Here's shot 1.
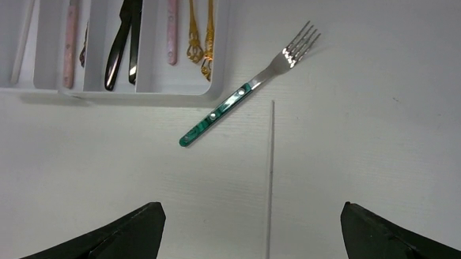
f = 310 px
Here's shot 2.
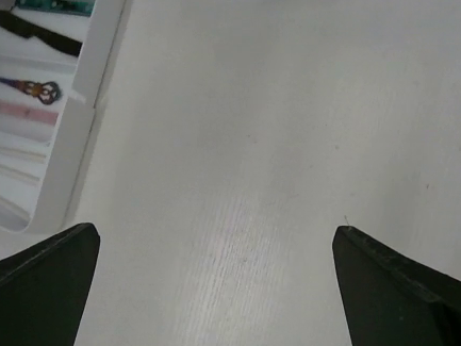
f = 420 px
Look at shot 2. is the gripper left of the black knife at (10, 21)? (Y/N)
N.
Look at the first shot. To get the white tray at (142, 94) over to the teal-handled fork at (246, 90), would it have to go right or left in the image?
Right.
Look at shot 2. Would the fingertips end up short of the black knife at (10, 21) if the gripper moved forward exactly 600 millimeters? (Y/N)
N.
